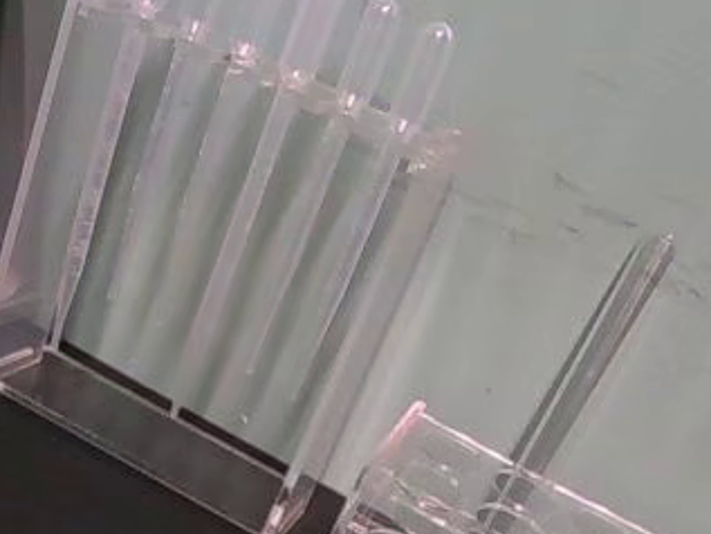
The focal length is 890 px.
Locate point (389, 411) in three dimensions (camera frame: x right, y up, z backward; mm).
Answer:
(16, -68, -412)

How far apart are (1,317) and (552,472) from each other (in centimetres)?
25.2

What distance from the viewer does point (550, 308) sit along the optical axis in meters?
0.377

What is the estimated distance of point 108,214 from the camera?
43.4 centimetres

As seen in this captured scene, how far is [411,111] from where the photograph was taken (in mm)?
339

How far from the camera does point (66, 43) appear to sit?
0.350 metres

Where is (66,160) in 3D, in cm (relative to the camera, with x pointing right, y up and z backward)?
(-12.2, 4.4, -39.1)

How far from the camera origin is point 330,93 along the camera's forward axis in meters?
0.339

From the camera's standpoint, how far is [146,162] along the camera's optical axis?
1.394ft

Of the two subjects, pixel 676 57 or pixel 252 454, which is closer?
pixel 676 57

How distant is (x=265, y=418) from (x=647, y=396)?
18.3 cm

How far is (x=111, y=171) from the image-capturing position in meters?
0.422

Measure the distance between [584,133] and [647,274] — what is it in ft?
0.209

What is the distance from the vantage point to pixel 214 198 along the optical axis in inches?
16.60

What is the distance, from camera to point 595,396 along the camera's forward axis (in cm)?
37.6

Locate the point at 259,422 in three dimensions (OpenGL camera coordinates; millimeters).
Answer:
(-47, -77, -436)

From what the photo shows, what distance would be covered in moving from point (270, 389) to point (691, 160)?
0.219 m

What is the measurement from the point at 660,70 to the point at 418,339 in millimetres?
153

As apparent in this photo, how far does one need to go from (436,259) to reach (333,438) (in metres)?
0.097
